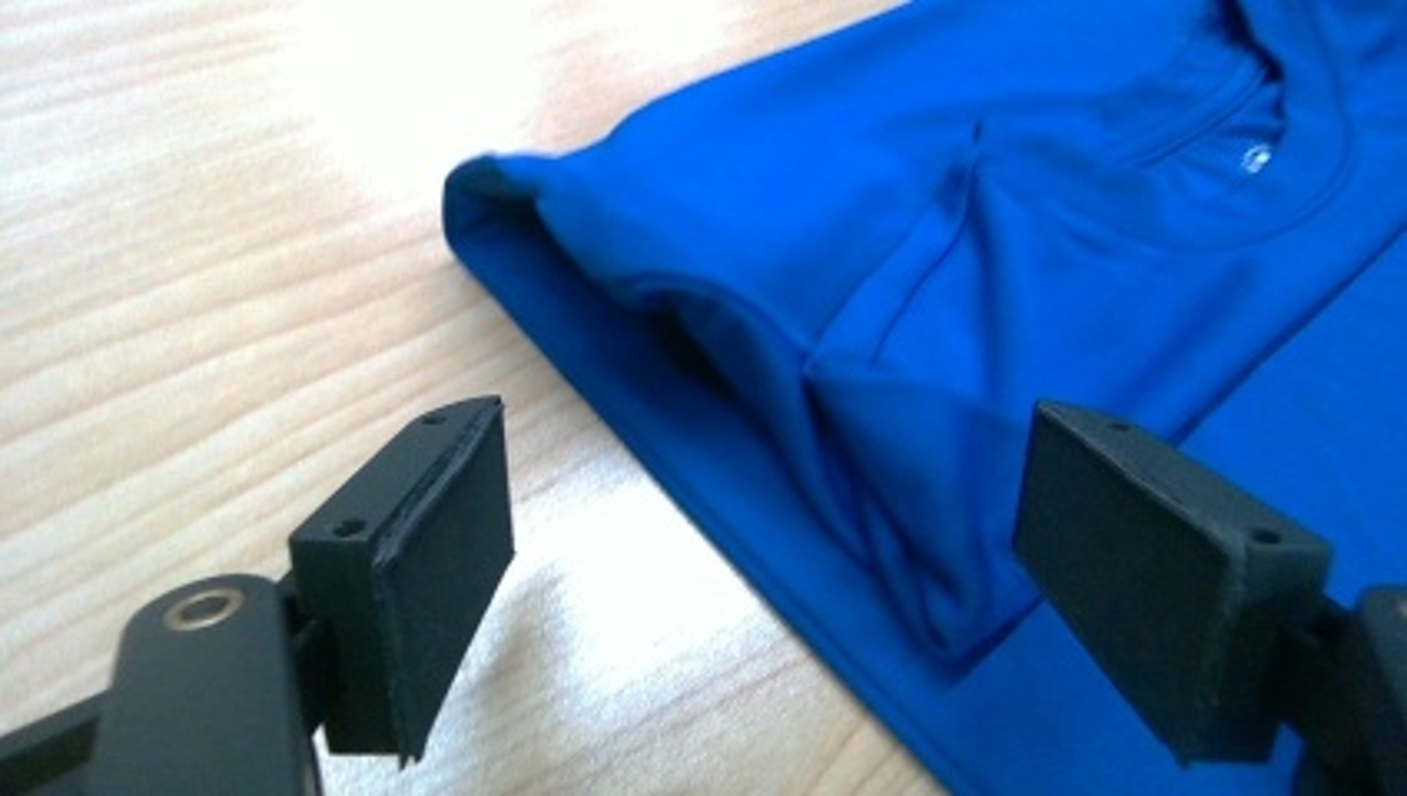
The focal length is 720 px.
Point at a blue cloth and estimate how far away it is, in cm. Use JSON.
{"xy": [1010, 203], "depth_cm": 17.4}
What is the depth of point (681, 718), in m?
0.110
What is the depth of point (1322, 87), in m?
0.209
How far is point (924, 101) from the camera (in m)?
0.197
